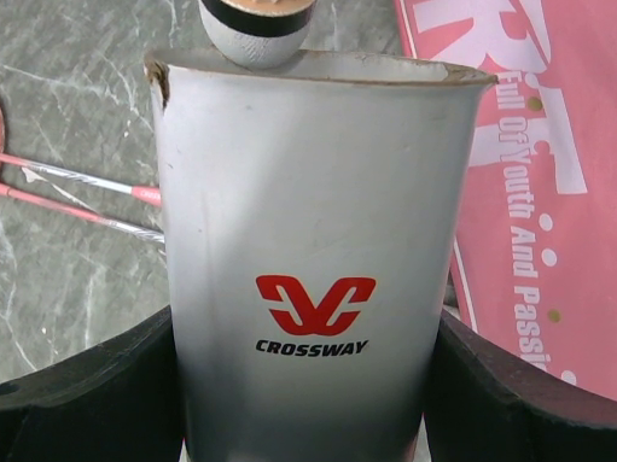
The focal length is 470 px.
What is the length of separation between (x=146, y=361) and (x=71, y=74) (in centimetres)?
41.7

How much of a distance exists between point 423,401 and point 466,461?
0.076ft

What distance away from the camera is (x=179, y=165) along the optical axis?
0.081 m

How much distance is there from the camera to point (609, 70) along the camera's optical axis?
342 millimetres

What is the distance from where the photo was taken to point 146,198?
37.0cm

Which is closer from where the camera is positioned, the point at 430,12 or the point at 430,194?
the point at 430,194

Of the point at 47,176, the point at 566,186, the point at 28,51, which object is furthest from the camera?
the point at 28,51

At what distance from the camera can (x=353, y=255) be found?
0.259ft

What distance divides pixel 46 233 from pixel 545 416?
0.422 meters

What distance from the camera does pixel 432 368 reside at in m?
0.118

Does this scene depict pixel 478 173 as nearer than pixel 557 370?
No

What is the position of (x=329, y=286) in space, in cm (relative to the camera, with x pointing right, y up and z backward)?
(0.4, -1.0, -8.1)

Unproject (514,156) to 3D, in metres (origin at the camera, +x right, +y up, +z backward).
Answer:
(0.142, 0.051, -0.320)

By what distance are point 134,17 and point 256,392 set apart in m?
0.444

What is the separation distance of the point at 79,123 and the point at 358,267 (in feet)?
1.355

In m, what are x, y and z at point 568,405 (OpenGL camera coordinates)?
(0.038, -0.026, -0.066)

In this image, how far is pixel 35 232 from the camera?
40.2 centimetres

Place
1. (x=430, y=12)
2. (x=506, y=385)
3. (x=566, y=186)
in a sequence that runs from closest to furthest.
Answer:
1. (x=506, y=385)
2. (x=566, y=186)
3. (x=430, y=12)

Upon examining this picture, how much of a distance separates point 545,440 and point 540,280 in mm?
262

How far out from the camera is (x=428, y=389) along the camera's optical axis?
0.403 feet

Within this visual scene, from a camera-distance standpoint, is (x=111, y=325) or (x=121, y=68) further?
(x=121, y=68)

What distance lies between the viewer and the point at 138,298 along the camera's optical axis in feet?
1.218

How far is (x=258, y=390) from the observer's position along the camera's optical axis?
0.295ft
